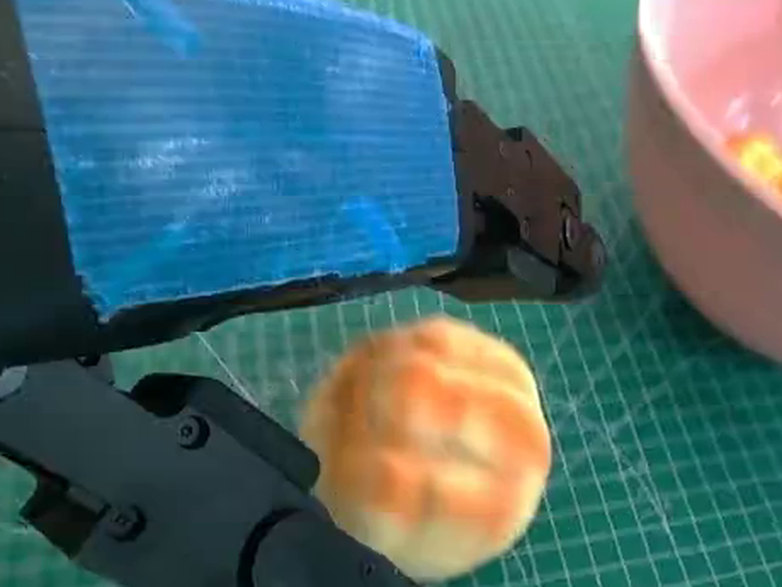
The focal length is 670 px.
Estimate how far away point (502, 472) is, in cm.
14.0
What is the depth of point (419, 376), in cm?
14.0
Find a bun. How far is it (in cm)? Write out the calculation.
Pixel: (424, 443)
Edge pixels: (395, 325), (464, 573)
Size in pixels = √((464 − 395)² + (573 − 325)²) = 257 px
Actual size ≈ 5.7 cm
Depth = focal length × actual size / size in pixels = 670 × 5.7 / 257 = 14.9 cm
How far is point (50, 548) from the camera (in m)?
0.176
